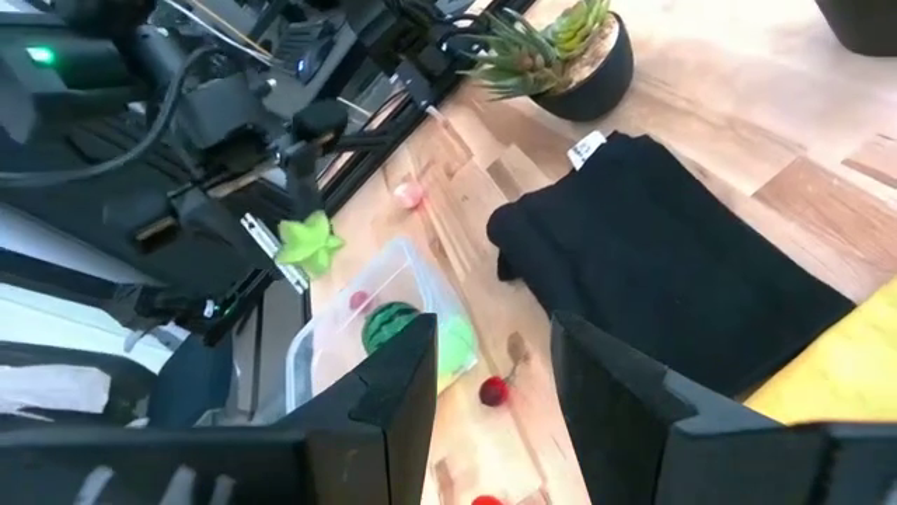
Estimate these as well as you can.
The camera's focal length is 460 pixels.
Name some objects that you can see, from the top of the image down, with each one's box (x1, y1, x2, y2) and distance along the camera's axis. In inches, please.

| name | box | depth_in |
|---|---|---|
| potted succulent plant | [465, 0, 634, 122] | 15.6 |
| black pot | [531, 13, 634, 122] | 15.8 |
| black folded cloth | [488, 133, 854, 396] | 12.9 |
| pink toy | [394, 181, 423, 209] | 22.5 |
| clear plastic container | [285, 237, 478, 412] | 17.7 |
| yellow cloth | [746, 278, 897, 424] | 8.5 |
| red cherry | [349, 290, 371, 311] | 17.1 |
| light green ball | [437, 316, 477, 376] | 14.7 |
| red cherry | [479, 376, 509, 407] | 13.6 |

